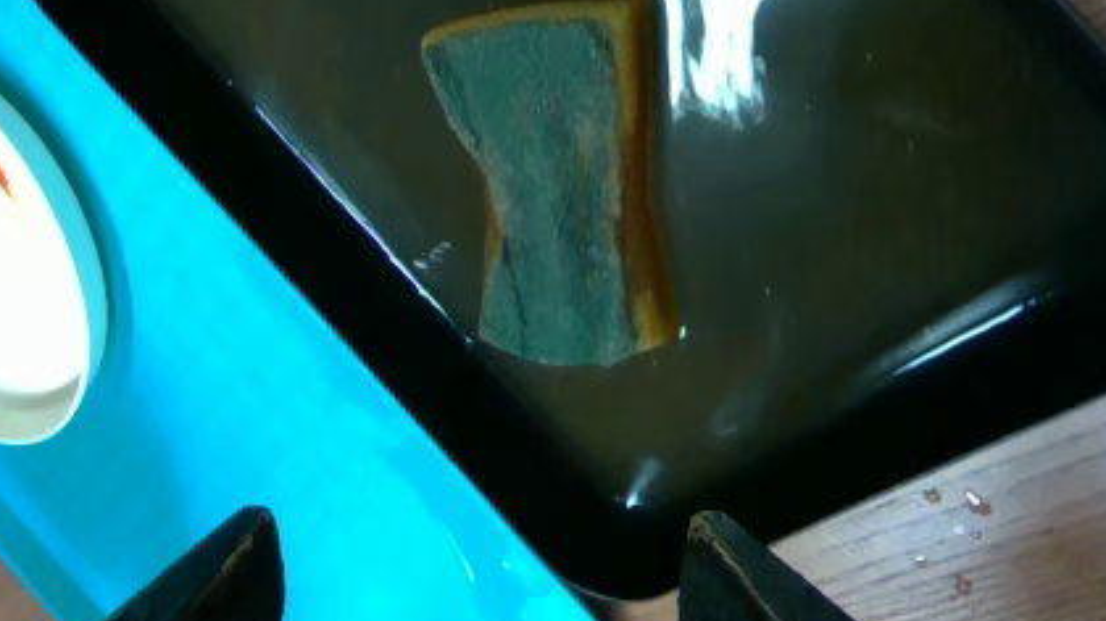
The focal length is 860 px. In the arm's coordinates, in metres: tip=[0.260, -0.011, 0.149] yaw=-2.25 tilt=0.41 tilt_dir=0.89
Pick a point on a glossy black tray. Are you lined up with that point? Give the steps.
Glossy black tray: at (967, 240)
Going straight down, the gripper lands at: (714, 160)
Error right in the picture ≈ 0.062 m
Error up in the picture ≈ -0.012 m
Picture right, in the arm's axes = (cos(yaw), sin(yaw)) = (cos(-2.25), sin(-2.25)) = (-0.628, -0.778)
Picture up, in the arm's axes = (-sin(yaw), cos(yaw)) = (0.778, -0.628)
Move = error right × picture right + error up × picture up = 0.062 × (-0.628, -0.778) + (-0.012) × (0.778, -0.628) = (-0.048, -0.041) m
New position = tip + move = (0.260, -0.011) + (-0.048, -0.041) = (0.212, -0.052) m
Distance to move = √((-0.048)² + (-0.041)²) = 0.063 m
Lined up (within 0.02 m)? 0.063 ≥ 0.02, so no
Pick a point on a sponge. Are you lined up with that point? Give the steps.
Sponge: at (541, 67)
Going straight down, the gripper lands at: (714, 160)
Error right in the picture ≈ -0.041 m
Error up in the picture ≈ 0.025 m
Picture right, in the arm's axes = (cos(yaw), sin(yaw)) = (cos(-2.25), sin(-2.25)) = (-0.628, -0.778)
Picture up, in the arm's axes = (-sin(yaw), cos(yaw)) = (0.778, -0.628)
Move = error right × picture right + error up × picture up = -0.041 × (-0.628, -0.778) + 0.025 × (0.778, -0.628) = (0.045, 0.016) m
New position = tip + move = (0.260, -0.011) + (0.045, 0.016) = (0.305, 0.005) m
Distance to move = √(0.045² + 0.016²) = 0.048 m
Lined up (within 0.02 m)? 0.048 ≥ 0.02, so no
